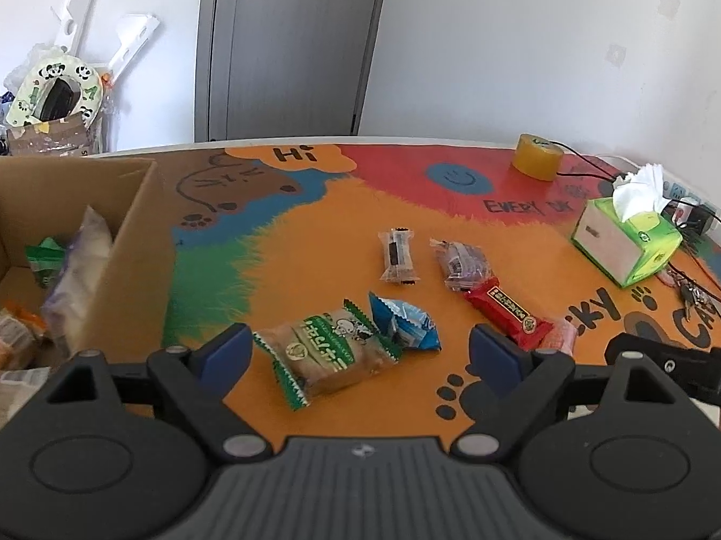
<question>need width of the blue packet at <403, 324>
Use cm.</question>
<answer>2.7cm</answer>
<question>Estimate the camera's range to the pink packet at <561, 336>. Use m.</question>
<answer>0.268m</answer>
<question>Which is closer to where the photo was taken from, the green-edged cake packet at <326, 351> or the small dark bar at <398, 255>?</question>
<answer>the green-edged cake packet</answer>
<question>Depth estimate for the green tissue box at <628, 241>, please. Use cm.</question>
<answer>35.6cm</answer>
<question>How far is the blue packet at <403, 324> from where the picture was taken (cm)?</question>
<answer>24.4cm</answer>
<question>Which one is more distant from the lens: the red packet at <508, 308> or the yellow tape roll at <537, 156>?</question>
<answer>the yellow tape roll</answer>
